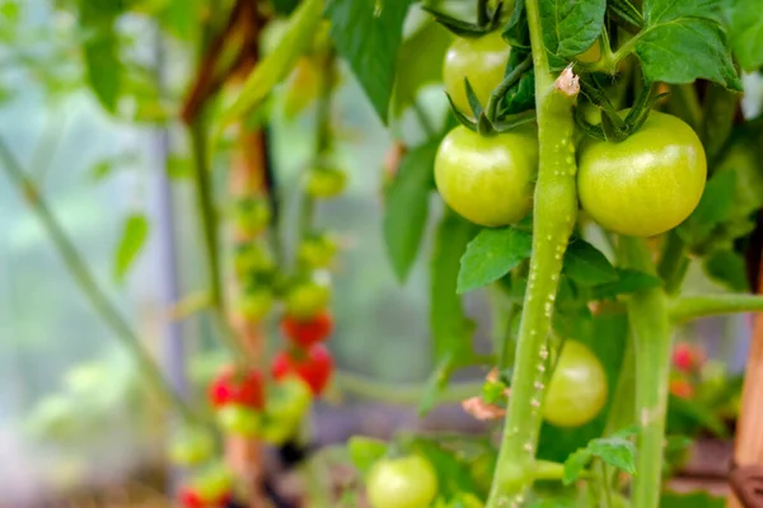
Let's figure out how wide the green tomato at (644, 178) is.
5.7 cm

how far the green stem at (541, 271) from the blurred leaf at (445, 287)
20.5 cm

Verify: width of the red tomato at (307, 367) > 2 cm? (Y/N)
Y

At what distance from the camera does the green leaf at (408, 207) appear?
71.6 cm

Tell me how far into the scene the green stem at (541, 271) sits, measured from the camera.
48.6 cm

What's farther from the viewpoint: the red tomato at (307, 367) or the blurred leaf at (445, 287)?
the red tomato

